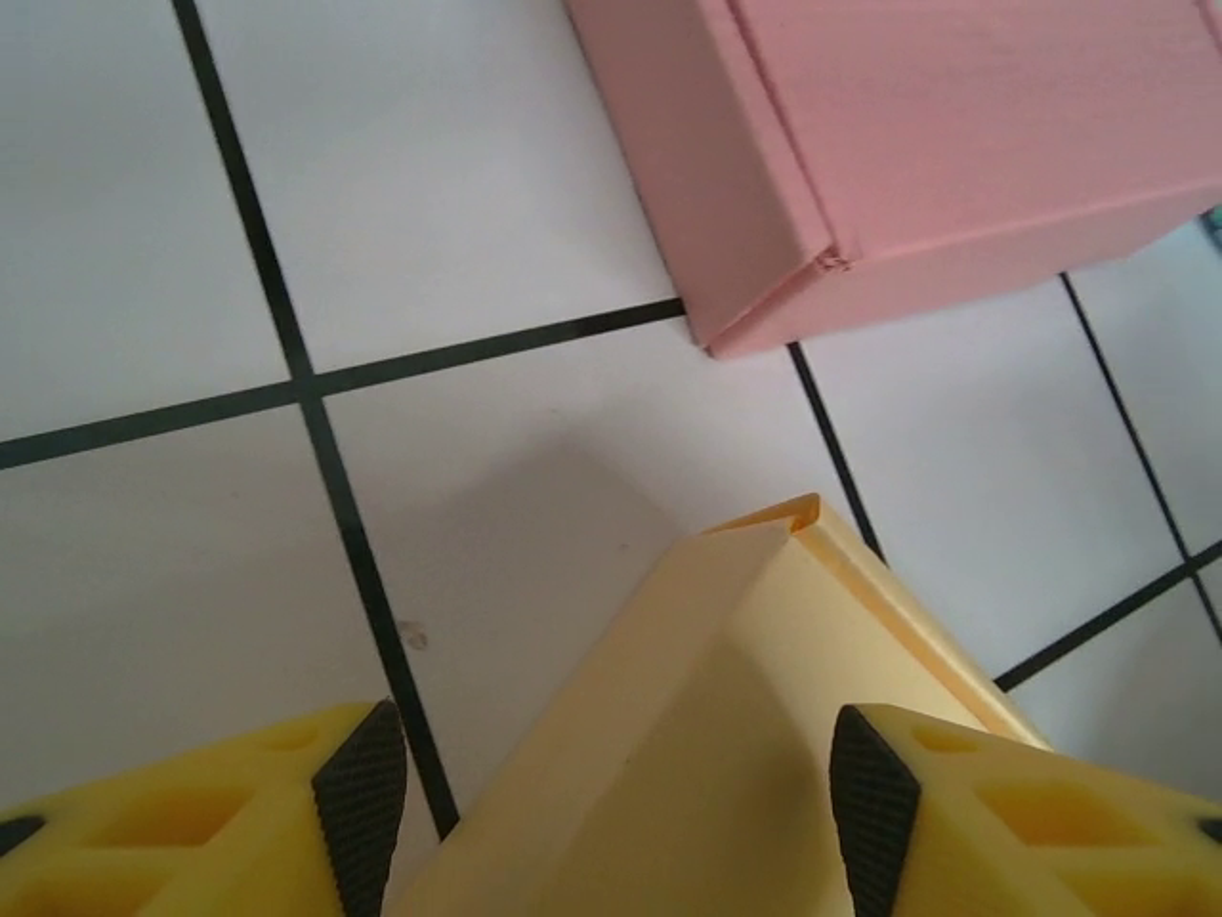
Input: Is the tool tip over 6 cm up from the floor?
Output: no
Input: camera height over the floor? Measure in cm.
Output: 12.8
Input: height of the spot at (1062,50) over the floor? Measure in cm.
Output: 4.2
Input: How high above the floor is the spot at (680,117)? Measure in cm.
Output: 2.4
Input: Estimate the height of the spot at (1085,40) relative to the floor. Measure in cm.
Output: 4.2
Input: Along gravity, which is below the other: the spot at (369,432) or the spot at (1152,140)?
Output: spot at (369,432)
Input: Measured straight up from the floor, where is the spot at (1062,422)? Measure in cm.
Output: 0.0
